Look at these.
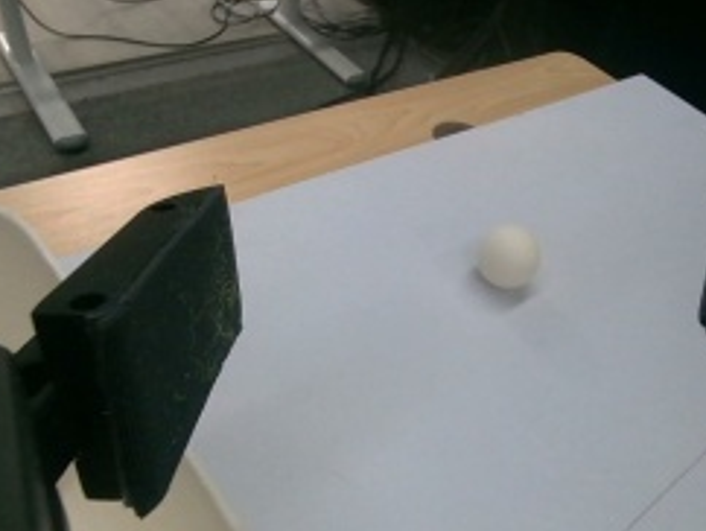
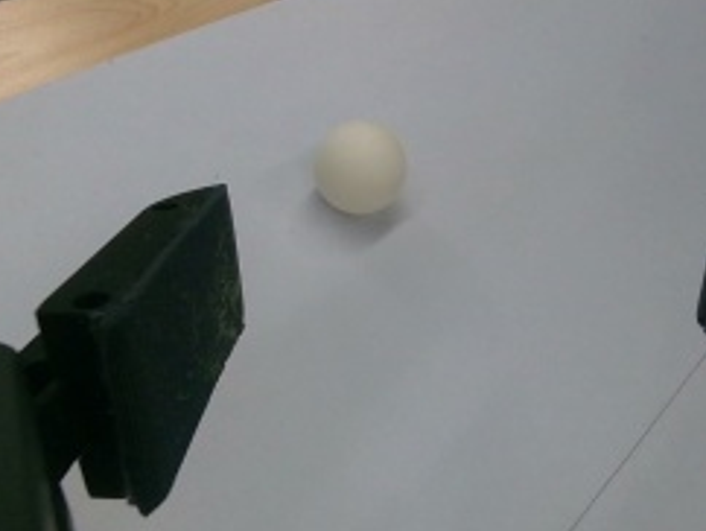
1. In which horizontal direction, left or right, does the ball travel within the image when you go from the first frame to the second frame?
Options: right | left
left
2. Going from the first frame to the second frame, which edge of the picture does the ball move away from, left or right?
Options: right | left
right
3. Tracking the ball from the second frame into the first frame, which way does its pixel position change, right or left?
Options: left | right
right
